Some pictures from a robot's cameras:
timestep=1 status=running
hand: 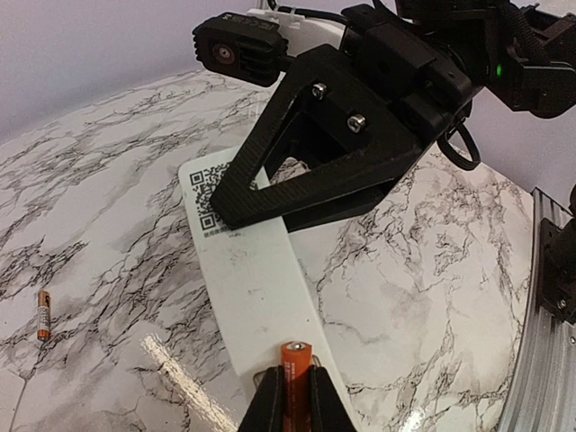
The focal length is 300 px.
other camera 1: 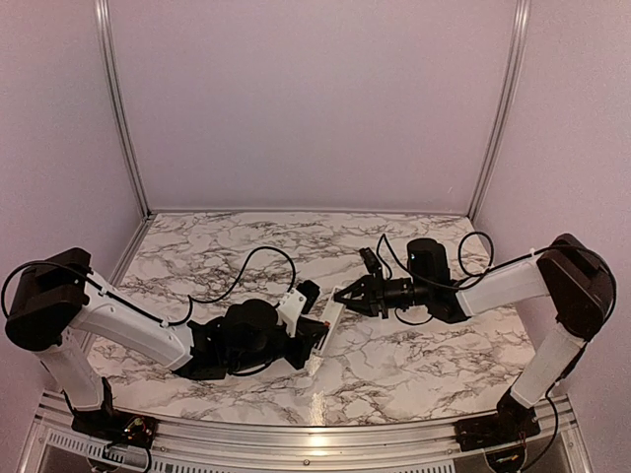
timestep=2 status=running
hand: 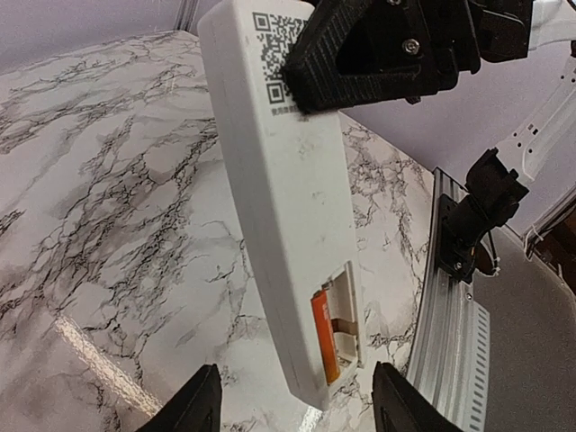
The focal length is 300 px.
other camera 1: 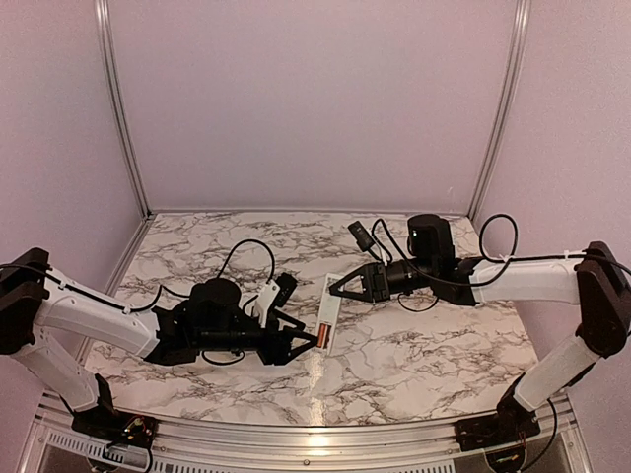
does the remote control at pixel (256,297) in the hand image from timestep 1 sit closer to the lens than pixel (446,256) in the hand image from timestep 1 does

Yes.

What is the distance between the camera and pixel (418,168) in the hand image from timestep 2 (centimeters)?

57.1 cm.

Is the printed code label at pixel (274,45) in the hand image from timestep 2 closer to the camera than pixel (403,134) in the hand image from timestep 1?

Yes.

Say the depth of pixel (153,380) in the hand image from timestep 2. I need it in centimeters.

17.8 cm.

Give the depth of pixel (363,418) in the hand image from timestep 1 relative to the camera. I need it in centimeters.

17.8 cm.

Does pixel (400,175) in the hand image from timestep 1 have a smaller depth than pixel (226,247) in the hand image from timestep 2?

Yes.

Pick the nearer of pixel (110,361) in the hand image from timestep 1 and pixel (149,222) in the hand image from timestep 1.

Pixel (110,361) in the hand image from timestep 1.

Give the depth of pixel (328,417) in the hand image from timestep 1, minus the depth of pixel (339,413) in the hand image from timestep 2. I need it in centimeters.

-14.7 cm.

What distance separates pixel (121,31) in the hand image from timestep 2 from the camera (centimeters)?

50.7 cm.

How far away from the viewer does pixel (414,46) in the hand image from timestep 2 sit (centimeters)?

9.9 cm.

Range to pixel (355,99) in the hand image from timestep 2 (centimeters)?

8.6 cm.

